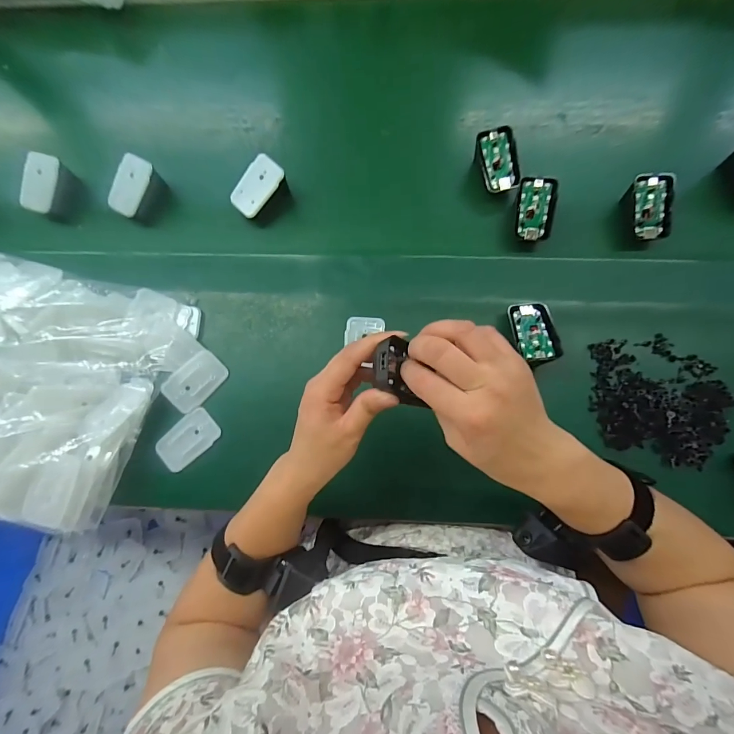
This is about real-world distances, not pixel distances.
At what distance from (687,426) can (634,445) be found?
57mm

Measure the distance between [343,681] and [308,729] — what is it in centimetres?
2.9

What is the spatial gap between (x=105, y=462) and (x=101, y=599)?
0.360 meters

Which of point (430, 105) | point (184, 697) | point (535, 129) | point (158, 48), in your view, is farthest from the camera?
point (430, 105)

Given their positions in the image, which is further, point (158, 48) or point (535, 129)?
point (158, 48)

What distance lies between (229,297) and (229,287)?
0.041ft

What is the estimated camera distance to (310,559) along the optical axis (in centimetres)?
32.2

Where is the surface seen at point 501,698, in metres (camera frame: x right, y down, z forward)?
(0.066, 0.161, 0.185)

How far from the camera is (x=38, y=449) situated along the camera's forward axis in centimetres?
36.4

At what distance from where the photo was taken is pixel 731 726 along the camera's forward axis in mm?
177

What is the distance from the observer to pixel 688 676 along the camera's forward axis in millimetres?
198

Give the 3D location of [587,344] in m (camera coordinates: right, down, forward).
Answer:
(0.247, -0.025, 0.426)

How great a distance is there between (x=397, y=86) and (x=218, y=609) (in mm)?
781

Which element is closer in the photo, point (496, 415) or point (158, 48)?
point (496, 415)

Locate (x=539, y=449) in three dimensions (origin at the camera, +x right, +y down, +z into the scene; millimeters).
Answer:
(113, 54, 250)

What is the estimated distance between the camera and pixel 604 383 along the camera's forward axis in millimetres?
416

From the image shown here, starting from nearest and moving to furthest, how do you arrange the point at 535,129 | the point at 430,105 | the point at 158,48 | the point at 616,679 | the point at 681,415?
the point at 616,679
the point at 681,415
the point at 535,129
the point at 158,48
the point at 430,105

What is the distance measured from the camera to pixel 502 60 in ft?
2.150

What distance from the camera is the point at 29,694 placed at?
0.545 metres

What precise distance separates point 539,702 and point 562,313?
1.193 feet

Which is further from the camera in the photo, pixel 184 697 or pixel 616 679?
pixel 184 697

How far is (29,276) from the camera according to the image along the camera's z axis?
400 mm

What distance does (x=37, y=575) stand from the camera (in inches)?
23.70
